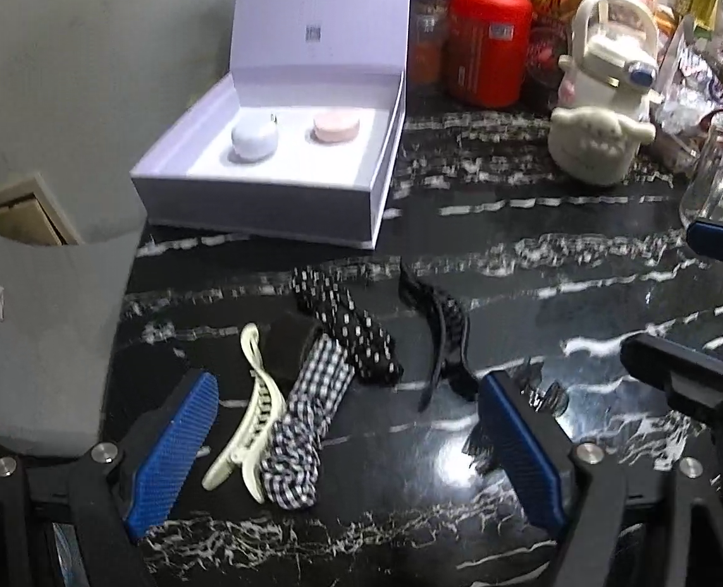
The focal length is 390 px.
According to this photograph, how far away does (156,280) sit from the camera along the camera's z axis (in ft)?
0.984

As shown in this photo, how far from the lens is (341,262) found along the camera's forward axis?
304 millimetres

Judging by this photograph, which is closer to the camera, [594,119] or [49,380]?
[594,119]

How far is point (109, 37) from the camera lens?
45.0 centimetres

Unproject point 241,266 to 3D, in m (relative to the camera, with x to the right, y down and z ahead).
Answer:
(-0.097, -0.021, 0.306)

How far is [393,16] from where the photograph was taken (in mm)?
363

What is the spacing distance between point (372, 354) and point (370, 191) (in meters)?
0.114

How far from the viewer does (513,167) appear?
14.64 inches

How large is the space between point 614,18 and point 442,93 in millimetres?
267

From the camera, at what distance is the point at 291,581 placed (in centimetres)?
17.1

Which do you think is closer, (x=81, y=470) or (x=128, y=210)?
(x=81, y=470)

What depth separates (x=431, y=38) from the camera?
0.413 metres

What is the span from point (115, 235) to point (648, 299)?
101.2cm

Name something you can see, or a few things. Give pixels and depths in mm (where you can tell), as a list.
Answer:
- open lilac box (292,136): 412 mm
- red canister (486,45): 373 mm
- polka-dot black clip (346,324): 243 mm
- cream character kettle (603,112): 270 mm
- checked fabric clip (306,431): 195 mm
- glass jug (722,181)

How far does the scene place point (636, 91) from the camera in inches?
9.87

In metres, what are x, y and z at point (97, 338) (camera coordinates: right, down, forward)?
(-0.482, 0.093, 0.590)

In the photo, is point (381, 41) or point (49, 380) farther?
point (49, 380)

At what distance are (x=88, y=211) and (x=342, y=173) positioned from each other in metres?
0.722
